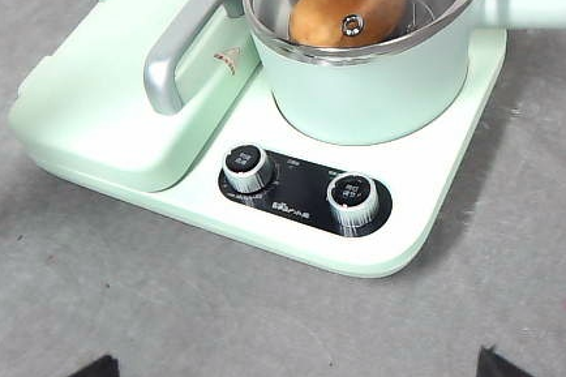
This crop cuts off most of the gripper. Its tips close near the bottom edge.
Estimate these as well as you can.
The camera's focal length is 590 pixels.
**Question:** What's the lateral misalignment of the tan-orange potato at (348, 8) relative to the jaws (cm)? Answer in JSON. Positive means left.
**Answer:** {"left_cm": -3.3}

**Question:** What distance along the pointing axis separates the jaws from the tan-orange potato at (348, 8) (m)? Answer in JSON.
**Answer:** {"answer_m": 0.310}

